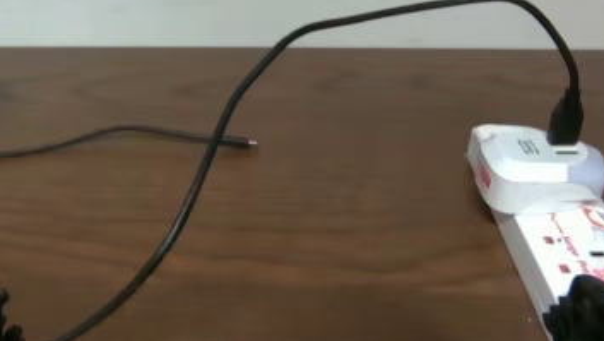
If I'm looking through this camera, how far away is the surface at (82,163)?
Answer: 42.0 cm
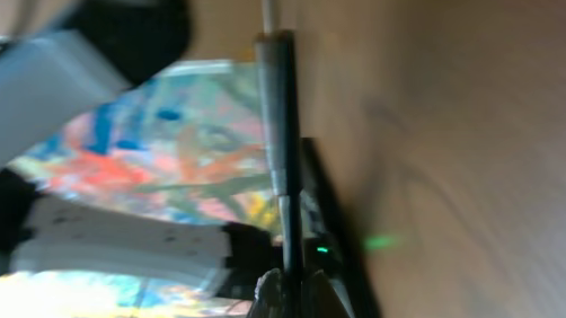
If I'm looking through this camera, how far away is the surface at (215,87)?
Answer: 92.9 cm
